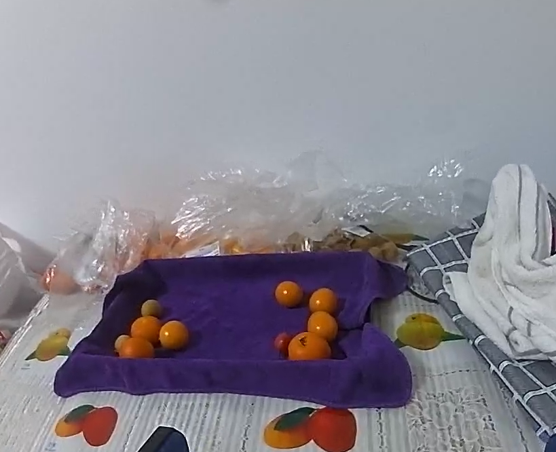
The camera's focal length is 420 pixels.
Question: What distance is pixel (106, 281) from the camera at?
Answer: 59.9 cm

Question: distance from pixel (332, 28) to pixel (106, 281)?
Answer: 48.8 cm

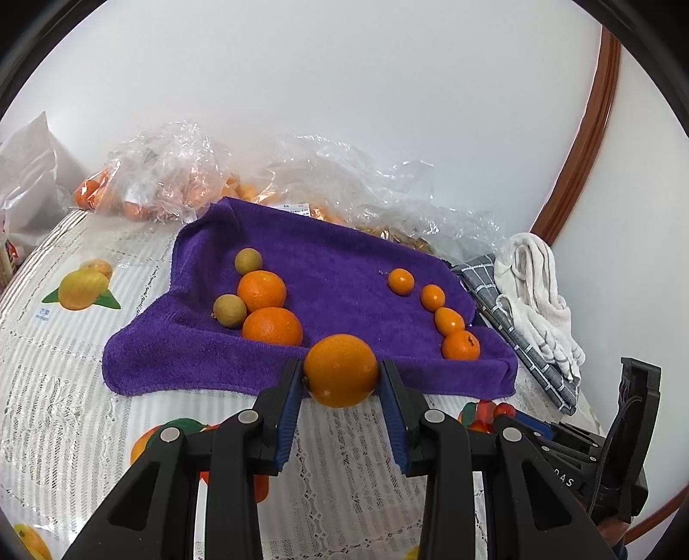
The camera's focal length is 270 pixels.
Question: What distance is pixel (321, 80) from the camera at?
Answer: 29.6 cm

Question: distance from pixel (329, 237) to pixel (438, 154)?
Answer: 28.1 cm

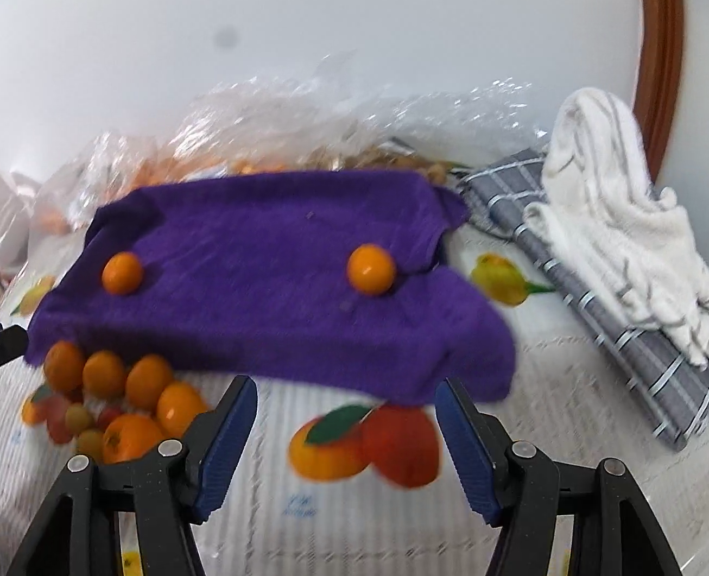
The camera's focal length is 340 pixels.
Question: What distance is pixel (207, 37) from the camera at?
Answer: 31.4 cm

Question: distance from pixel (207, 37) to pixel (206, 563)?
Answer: 52.2 cm

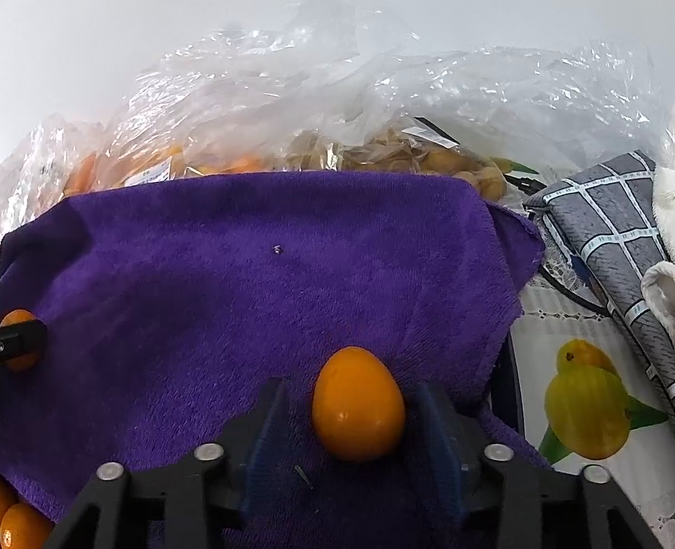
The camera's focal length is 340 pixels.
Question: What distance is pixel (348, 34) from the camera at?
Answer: 19.0 cm

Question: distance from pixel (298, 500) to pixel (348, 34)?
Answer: 25.7 cm

